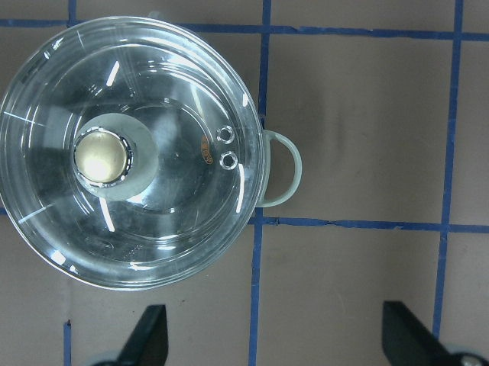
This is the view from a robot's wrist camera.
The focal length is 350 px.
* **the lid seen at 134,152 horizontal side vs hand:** Left
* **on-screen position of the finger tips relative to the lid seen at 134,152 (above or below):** Below
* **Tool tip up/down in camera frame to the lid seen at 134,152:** Up
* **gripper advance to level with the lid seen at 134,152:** 4 inches
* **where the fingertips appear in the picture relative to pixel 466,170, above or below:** Below
